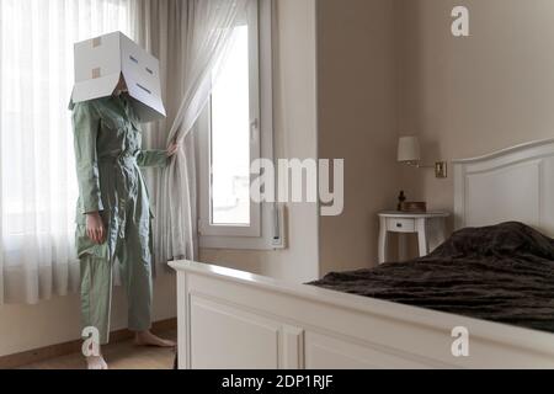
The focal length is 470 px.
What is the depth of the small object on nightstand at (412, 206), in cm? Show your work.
Opposite edges: (399, 206), (426, 207)
Real size ≈ 17.4 cm
Size in the image = √((426 - 399)² + (207 - 206)²) = 27 px
Distance = focal length × real size / size in the image = 470 × 17.4 / 27 = 302.9 cm
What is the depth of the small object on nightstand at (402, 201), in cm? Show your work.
Opposite edges: (403, 190), (398, 210)
Real size ≈ 13.7 cm
Size in the image = √((403 - 398)² + (210 - 190)²) = 21 px
Distance = focal length × real size / size in the image = 470 × 13.7 / 21 = 306.6 cm
